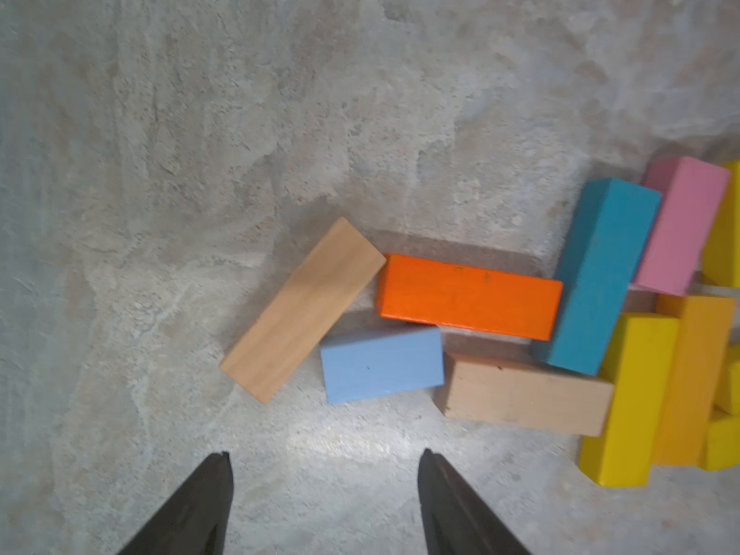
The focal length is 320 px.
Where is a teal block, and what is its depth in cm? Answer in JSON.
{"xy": [599, 276], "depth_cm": 15.6}
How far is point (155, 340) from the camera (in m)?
0.15
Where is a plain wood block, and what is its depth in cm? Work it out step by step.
Pixel: (302, 309)
Edges: (241, 385), (364, 237)
Size in pixels = √((364 − 241)² + (385 − 237)²) = 192 px
Physical size ≈ 8.6 cm
Depth = focal length × physical size ÷ size in pixels = 320 × 8.6 ÷ 192 = 14.3 cm
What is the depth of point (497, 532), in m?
0.06
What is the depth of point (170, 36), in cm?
13.5
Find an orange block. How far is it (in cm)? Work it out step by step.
Pixel: (470, 295)
Edges: (378, 284), (556, 313)
Size in pixels = √((556 − 378)² + (313 − 284)²) = 180 px
Physical size ≈ 9.2 cm
Depth = focal length × physical size ÷ size in pixels = 320 × 9.2 ÷ 180 = 16.4 cm
